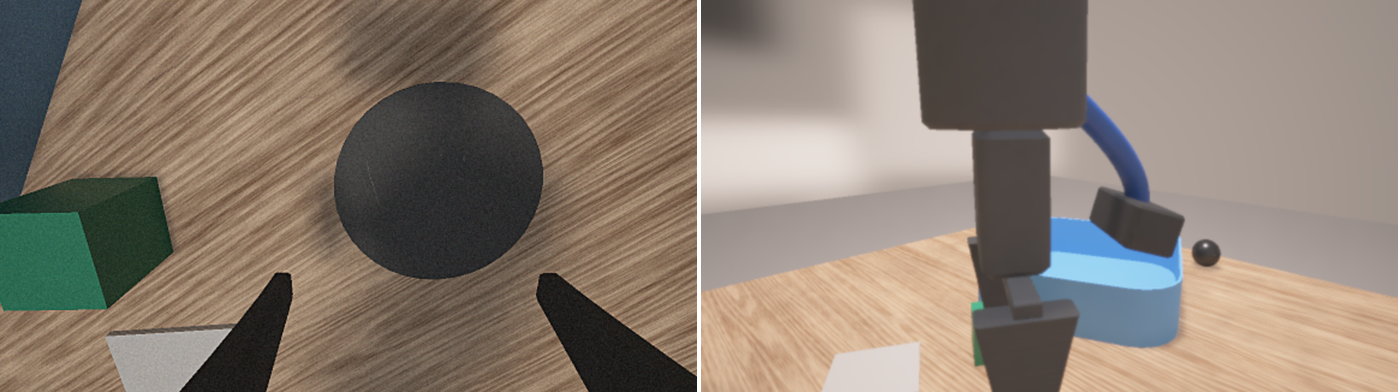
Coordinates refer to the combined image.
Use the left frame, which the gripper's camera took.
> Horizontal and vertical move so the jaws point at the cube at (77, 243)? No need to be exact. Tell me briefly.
Adjust 0.12 meters to the left and 0.01 meters up.
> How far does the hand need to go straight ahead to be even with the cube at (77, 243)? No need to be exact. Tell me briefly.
Something like 0.01 meters.
